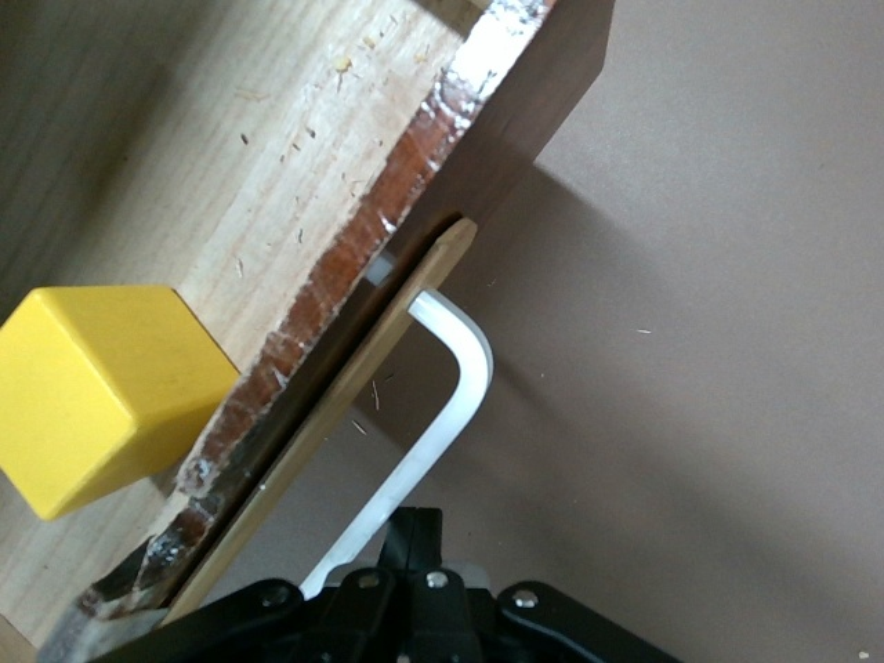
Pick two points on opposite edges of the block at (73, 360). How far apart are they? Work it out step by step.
Real size: about 6.8 cm
Endpoints: (25, 298), (158, 470)
Apparent size = sqrt((158 - 25)^2 + (470 - 298)^2) = 217 px
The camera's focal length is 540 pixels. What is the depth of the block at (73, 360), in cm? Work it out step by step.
Depth = focal length * real size / apparent size = 540 * 6.8 / 217 = 16.9 cm
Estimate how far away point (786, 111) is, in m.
0.244
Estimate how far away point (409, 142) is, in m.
0.101
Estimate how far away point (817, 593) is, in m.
0.261
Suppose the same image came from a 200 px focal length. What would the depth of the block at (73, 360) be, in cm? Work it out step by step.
Depth = focal length * real size / apparent size = 200 * 6.8 / 217 = 6.3 cm
